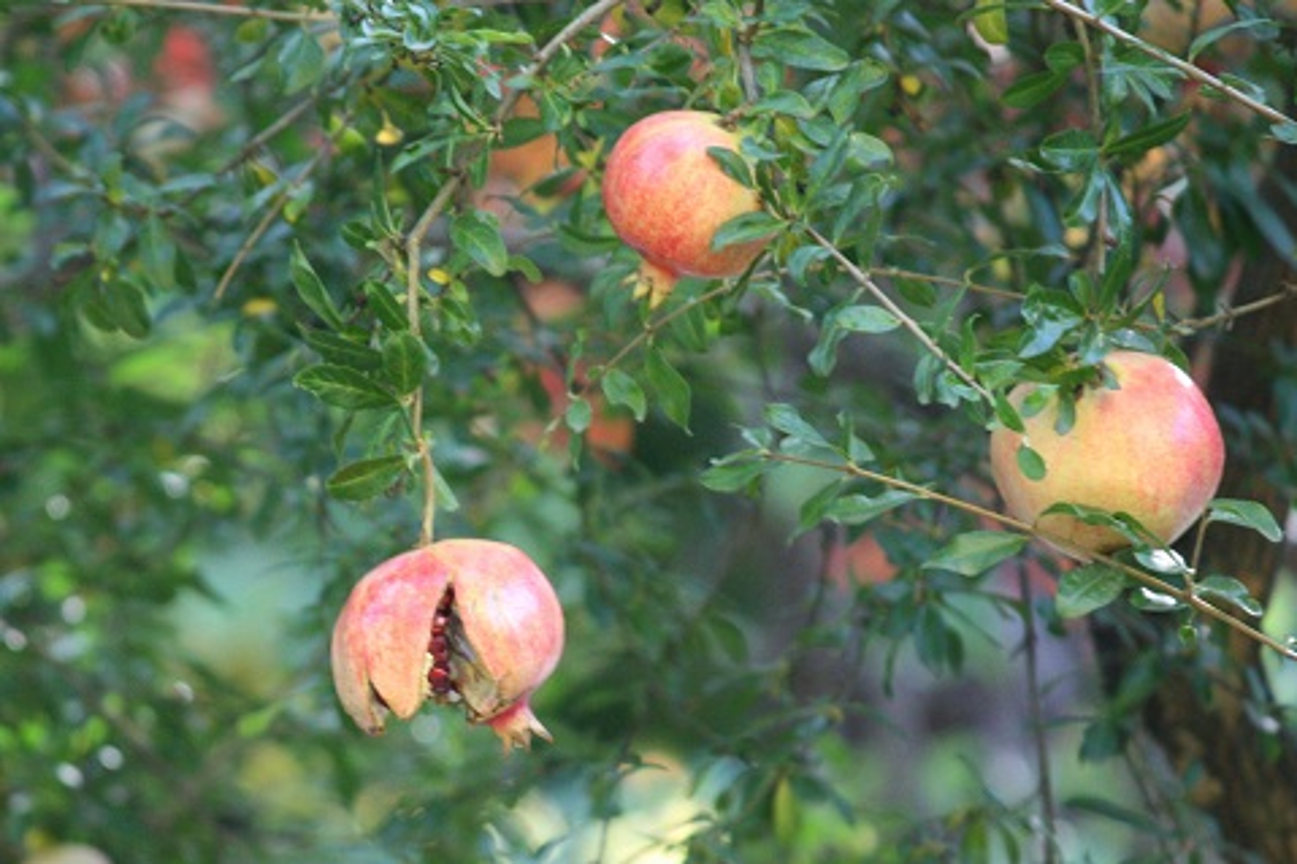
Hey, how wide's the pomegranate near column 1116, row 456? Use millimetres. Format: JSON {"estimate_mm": 85}
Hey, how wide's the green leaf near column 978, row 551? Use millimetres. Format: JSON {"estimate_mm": 16}
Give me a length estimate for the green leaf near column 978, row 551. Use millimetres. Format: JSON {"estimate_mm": 41}
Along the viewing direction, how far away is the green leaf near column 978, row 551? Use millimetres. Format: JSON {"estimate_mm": 1254}
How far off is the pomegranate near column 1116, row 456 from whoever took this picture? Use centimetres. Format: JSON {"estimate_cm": 122.9}
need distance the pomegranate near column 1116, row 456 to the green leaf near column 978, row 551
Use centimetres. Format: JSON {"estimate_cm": 6.6}
